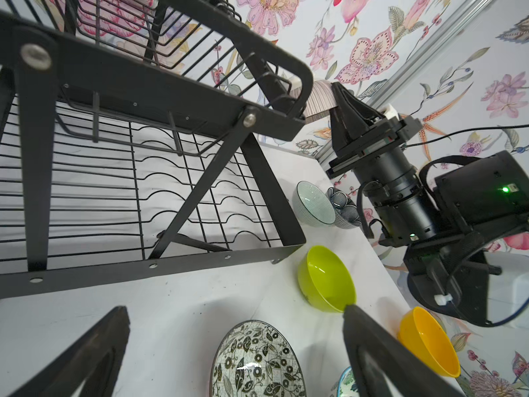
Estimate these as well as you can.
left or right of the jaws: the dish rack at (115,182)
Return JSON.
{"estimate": "left"}
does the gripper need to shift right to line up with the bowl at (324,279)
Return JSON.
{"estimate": true}
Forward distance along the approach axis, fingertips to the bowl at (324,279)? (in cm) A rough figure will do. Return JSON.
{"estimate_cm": 26}
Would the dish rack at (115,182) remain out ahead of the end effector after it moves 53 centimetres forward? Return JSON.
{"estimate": false}
